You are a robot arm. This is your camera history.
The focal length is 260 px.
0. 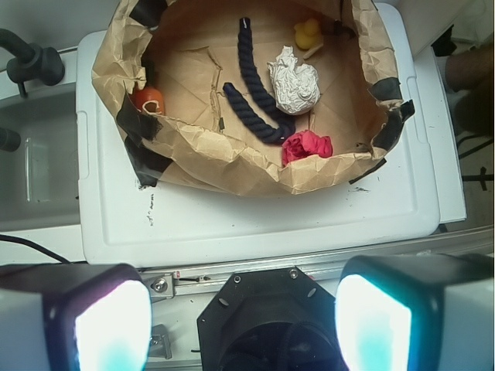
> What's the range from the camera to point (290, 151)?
roughly 27.4 centimeters
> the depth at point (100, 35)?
roughly 30.3 centimeters
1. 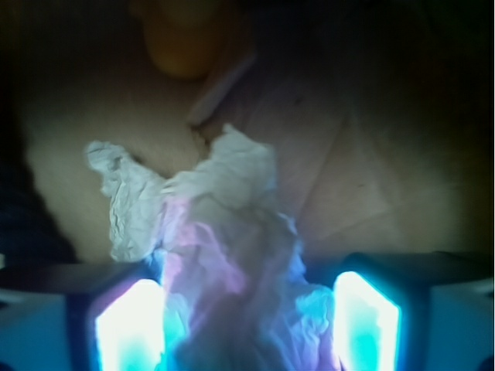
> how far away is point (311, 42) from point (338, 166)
roughly 4.3 centimeters
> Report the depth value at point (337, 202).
roughly 8.6 centimeters
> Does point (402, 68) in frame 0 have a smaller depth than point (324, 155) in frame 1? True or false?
false
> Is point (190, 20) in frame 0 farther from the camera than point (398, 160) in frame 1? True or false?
true
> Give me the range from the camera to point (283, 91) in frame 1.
roughly 8.4 centimeters
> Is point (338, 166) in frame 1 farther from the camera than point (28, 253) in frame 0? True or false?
false
